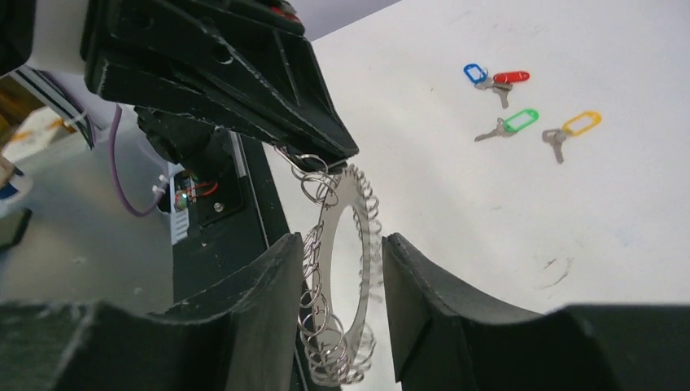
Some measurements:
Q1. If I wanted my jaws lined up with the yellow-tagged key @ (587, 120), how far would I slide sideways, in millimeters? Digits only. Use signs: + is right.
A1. 300

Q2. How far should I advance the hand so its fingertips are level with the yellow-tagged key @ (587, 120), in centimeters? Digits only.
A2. 26.6

